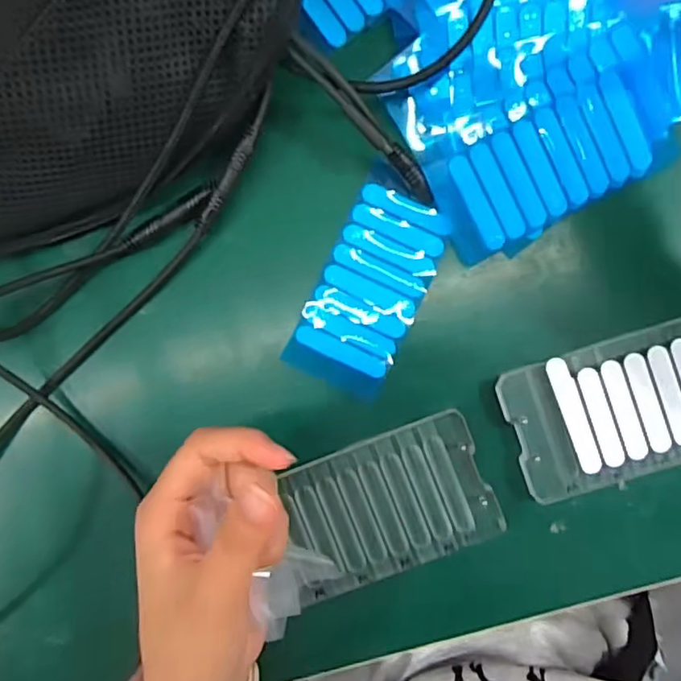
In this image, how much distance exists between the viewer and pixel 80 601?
12.95 inches

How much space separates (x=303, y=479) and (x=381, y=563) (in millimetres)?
60

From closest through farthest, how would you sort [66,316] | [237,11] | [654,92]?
1. [237,11]
2. [654,92]
3. [66,316]

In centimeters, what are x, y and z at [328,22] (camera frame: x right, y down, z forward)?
(-0.7, -16.8, 31.1)

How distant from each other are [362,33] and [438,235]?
114mm

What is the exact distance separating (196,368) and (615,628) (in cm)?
33.2

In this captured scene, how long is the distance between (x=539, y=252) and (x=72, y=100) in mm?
237

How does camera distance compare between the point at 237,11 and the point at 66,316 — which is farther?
the point at 66,316

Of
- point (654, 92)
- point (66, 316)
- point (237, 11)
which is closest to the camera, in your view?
point (237, 11)

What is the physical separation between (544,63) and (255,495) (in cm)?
25.0

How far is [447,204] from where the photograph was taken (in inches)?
12.10

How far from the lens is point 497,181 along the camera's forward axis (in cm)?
30.2

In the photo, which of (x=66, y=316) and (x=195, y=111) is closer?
(x=195, y=111)

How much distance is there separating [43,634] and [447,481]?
24.2 cm

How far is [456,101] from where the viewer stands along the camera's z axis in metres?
0.302

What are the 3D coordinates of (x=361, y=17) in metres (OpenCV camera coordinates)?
(0.011, -0.170, 0.309)

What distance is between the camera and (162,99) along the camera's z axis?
275 mm

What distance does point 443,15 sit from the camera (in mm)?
299

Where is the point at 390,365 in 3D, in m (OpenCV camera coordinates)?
(0.027, 0.013, 0.314)

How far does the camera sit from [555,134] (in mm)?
297

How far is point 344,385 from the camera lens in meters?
0.316

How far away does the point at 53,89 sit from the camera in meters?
0.257
